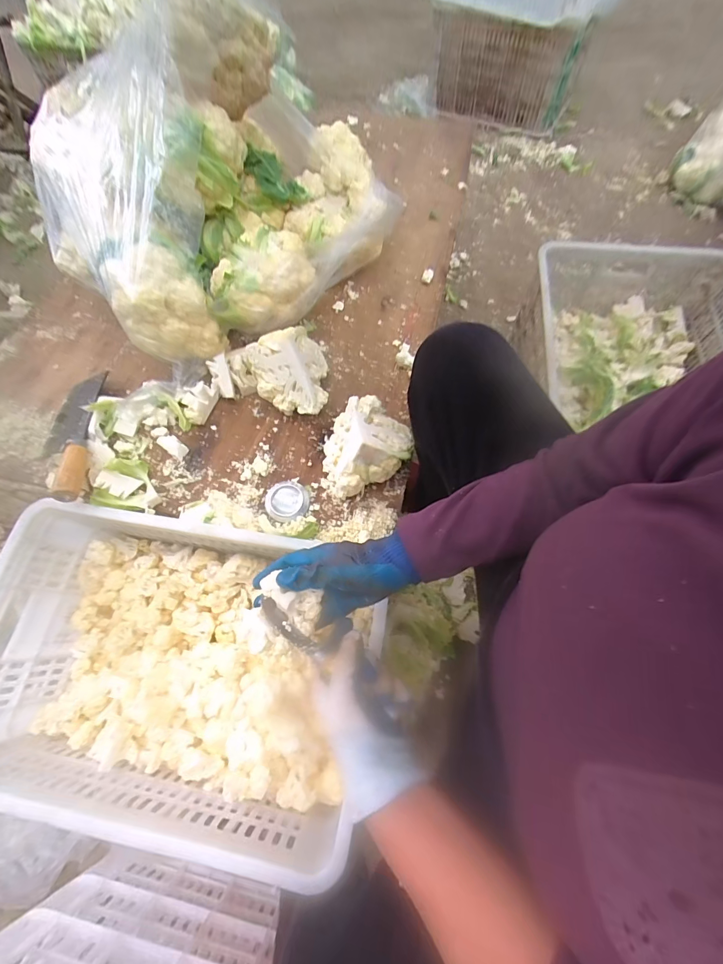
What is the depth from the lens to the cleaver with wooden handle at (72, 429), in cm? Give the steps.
Edge pixels: (82, 381), (61, 500)
Physical size across the view: about 18.8 cm
Apparent size = sqrt((82 - 61)^2 + (500 - 381)^2) = 121 px
Focal length: about 380 px
Distance from the camera = focal length * physical size / apparent size = 380 * 18.8 / 121 = 59.0 cm
